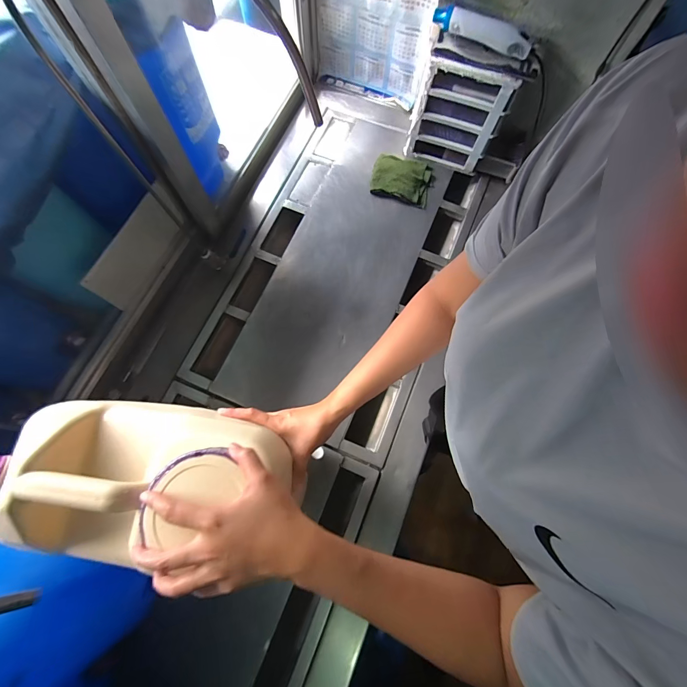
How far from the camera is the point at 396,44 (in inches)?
36.95

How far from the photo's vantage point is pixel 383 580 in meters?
0.303

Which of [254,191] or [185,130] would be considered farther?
[254,191]

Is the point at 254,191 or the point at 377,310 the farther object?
the point at 254,191

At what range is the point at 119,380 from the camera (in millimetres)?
804

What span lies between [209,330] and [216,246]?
218 millimetres

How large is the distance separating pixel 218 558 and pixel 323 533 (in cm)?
9.4

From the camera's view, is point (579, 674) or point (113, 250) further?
point (113, 250)

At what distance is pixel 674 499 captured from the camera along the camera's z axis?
171 mm

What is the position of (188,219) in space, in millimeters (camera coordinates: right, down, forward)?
(-373, -299, 815)

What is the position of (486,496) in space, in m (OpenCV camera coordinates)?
(0.112, 0.119, 0.264)

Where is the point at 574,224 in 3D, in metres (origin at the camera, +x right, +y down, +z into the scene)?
(0.153, -0.079, 0.225)

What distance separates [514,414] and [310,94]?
330mm

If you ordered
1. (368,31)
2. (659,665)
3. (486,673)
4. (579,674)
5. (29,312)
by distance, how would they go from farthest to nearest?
(368,31)
(29,312)
(486,673)
(579,674)
(659,665)

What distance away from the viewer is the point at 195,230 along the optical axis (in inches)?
33.17

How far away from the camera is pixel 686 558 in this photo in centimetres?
16.2

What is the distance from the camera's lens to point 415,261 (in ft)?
2.937

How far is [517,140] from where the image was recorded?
0.924m

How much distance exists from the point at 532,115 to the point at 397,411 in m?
0.851

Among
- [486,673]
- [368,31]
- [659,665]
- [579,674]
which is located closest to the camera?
[659,665]

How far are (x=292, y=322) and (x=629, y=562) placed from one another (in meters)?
0.730

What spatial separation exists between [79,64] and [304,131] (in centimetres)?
65.9

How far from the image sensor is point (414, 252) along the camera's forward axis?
0.901 meters
